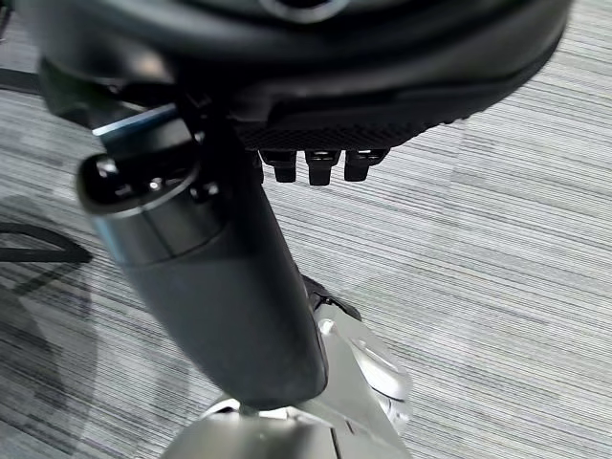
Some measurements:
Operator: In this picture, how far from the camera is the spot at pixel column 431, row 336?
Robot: 557 mm
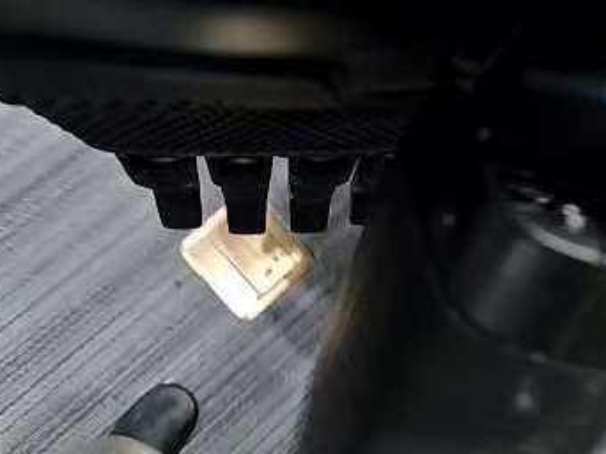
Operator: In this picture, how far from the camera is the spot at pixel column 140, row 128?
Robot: 77 mm
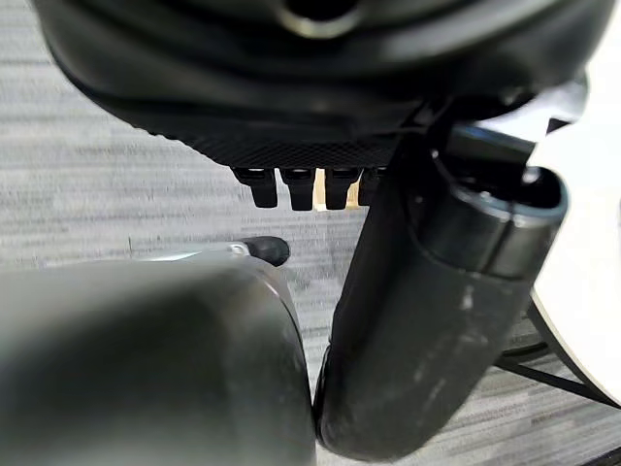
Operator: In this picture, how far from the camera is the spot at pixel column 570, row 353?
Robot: 306 mm
